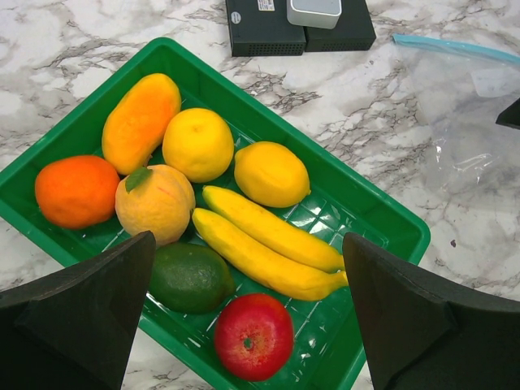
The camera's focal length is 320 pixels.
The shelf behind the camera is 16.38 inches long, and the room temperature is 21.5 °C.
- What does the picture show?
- It shows a gripper's view of a green tray of colorful fruit on a marbled surface.
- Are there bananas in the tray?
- Yes, there are.
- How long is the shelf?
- The shelf is 16.38 inches long.
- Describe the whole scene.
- A green tray holding several fruits, including two bananas, a lemon and a dark green fruit that looks like an avocado, sits on a white marbled surface. Dark gripper fingers reach in from the bottom of the view. Black and white box-shaped devices are at the top, and a clear plastic bag lies to the right.
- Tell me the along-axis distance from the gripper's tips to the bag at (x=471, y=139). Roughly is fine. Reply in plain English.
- Close to 0.27 m.
